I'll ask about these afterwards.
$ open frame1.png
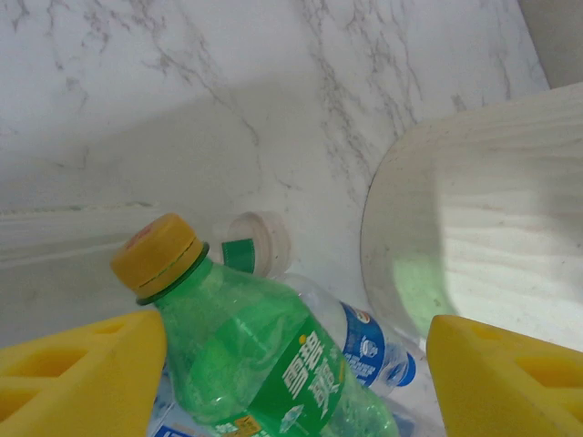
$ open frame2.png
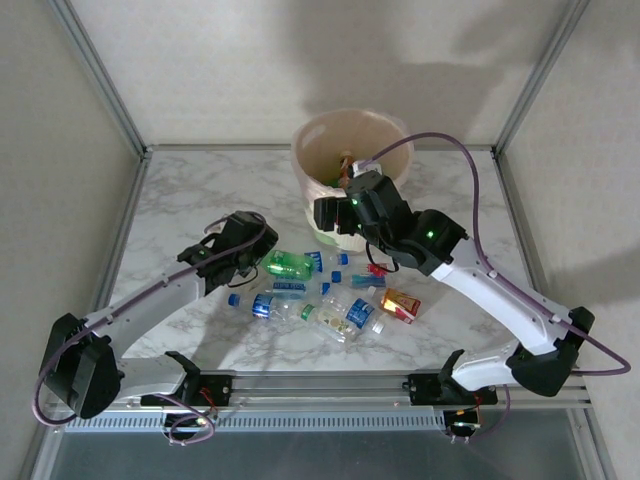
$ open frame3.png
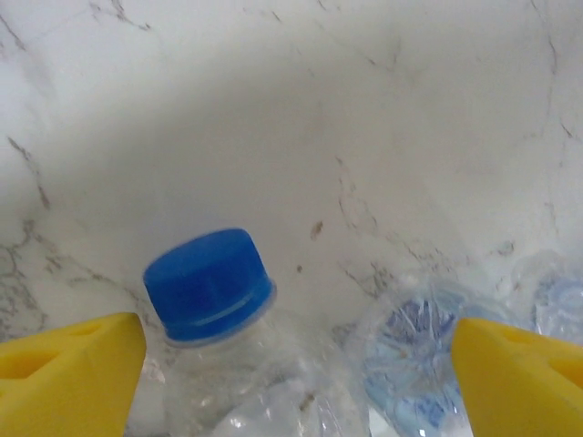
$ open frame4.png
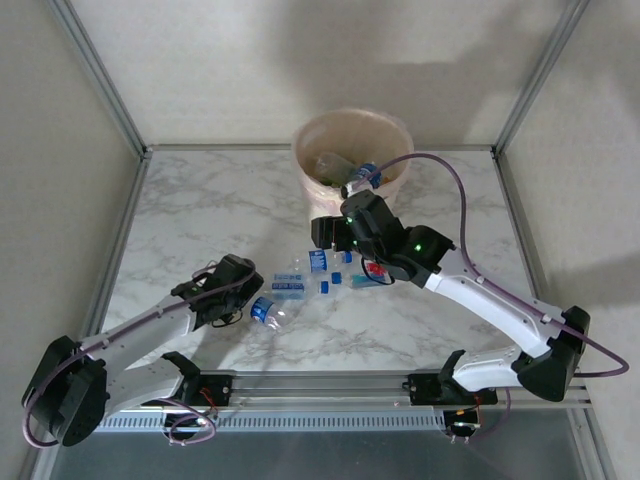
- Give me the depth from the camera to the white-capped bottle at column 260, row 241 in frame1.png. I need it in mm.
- 192 millimeters
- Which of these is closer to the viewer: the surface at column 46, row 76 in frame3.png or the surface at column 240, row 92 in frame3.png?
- the surface at column 46, row 76 in frame3.png
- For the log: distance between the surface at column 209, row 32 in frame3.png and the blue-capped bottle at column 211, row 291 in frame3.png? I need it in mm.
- 76 millimeters
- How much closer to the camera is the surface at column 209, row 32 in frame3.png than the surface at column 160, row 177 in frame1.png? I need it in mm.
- 94 millimeters
